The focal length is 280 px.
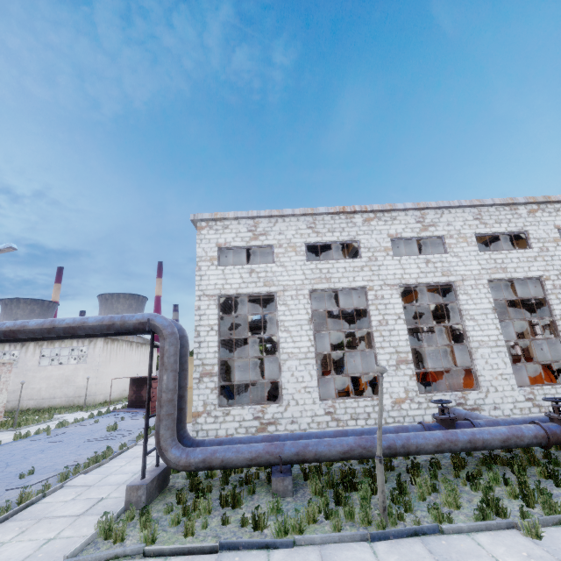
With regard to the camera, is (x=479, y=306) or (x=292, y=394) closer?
(x=292, y=394)

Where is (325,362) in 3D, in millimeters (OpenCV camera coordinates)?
(4911, 8916, 30516)

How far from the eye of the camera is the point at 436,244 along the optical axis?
1998cm

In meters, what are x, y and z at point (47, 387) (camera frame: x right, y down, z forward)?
(-26.81, 12.37, 32.31)

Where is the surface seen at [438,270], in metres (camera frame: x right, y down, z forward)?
(8.03, -0.51, 14.24)

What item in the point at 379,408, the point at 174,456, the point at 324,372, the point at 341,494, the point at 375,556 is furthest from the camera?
the point at 324,372

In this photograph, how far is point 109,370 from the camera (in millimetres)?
35125

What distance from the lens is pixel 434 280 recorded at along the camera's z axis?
555 inches

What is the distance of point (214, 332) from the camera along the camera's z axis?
13.3m

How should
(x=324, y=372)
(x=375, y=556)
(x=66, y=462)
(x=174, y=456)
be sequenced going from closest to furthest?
(x=375, y=556) < (x=174, y=456) < (x=66, y=462) < (x=324, y=372)

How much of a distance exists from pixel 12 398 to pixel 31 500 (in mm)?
33975

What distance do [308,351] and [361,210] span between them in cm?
781

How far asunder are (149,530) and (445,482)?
741 centimetres

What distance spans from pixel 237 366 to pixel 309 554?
20.1 meters

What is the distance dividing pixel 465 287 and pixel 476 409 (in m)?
5.65

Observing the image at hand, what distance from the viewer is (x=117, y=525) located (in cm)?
680

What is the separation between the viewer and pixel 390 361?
13.0 meters

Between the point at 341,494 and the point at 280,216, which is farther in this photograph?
the point at 280,216

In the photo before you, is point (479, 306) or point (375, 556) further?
point (479, 306)

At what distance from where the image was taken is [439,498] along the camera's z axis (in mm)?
6766

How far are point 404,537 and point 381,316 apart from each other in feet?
29.4

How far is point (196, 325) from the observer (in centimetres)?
1338

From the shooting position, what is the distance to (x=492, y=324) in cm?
1348
